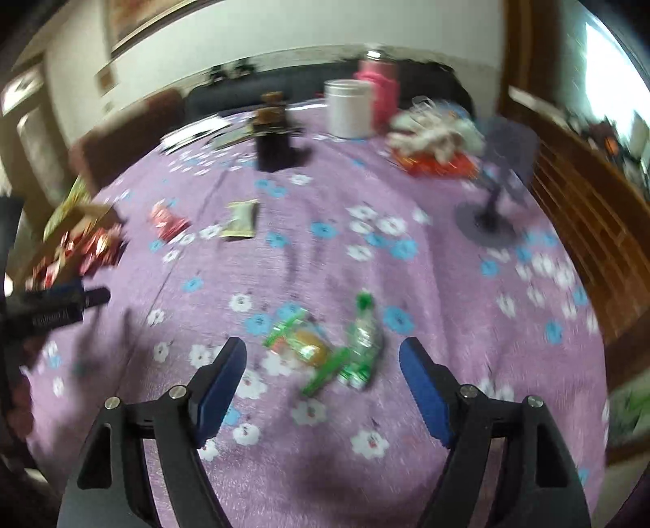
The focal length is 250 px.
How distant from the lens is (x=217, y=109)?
4.067ft

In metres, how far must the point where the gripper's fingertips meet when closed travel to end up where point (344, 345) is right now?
0.041

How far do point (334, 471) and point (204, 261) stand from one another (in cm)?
21.3

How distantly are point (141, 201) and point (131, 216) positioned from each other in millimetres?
41

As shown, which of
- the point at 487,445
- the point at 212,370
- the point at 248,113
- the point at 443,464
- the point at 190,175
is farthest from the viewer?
the point at 248,113

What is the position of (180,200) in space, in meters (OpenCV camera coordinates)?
(-0.208, -0.107, 0.312)

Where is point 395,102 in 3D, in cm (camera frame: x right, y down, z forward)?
(15.0, -35.7, 41.9)

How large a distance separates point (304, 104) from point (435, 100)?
1.179 metres

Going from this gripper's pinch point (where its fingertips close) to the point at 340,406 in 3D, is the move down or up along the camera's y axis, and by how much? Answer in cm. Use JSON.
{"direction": "down", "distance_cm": 4.6}

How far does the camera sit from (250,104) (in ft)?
3.975

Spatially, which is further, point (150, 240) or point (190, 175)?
point (190, 175)

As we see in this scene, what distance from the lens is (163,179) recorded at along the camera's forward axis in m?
0.379

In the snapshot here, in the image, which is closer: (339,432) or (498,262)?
(339,432)

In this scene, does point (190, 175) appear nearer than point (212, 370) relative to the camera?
No

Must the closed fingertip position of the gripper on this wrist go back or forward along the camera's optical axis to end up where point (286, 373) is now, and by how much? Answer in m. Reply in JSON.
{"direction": "forward", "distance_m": 0.027}

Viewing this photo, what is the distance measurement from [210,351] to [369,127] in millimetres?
427

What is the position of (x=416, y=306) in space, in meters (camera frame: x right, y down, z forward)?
(0.071, 0.025, 0.181)

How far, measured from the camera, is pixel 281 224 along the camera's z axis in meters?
0.254

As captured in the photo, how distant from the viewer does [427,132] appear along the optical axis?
1.016 feet

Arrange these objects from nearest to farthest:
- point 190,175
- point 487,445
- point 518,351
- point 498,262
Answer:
point 487,445, point 518,351, point 498,262, point 190,175

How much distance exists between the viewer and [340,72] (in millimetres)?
1078

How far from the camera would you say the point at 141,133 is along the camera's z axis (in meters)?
1.095

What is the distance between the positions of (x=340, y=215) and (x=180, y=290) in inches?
6.99

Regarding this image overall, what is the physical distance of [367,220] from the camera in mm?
249

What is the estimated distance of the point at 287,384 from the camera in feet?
0.495

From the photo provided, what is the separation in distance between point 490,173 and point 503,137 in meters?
0.041

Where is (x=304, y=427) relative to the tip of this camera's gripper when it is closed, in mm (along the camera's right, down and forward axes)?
(-12, 57, 2)
